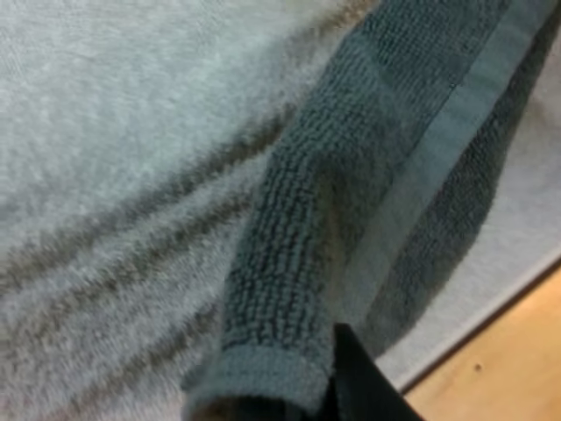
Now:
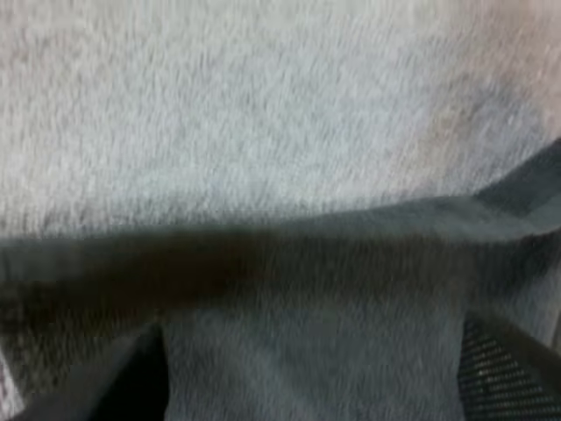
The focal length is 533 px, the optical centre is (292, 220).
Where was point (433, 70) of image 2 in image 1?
out of view
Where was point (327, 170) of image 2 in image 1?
out of view
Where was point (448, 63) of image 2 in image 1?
out of view
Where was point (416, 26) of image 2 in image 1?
out of view
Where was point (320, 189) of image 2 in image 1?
out of view
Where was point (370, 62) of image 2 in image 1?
out of view
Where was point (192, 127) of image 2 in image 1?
out of view
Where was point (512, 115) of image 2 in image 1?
out of view
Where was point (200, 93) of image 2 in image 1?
out of view
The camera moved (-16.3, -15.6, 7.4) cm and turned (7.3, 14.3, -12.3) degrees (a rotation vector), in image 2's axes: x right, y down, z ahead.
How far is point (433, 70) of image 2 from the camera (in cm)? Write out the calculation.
Same point in image 1: out of view, so can't triangulate
Depth by eye ≈ 24.2 cm
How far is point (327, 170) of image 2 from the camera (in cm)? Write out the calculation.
Same point in image 1: out of view, so can't triangulate
Depth by eye ≈ 21.2 cm
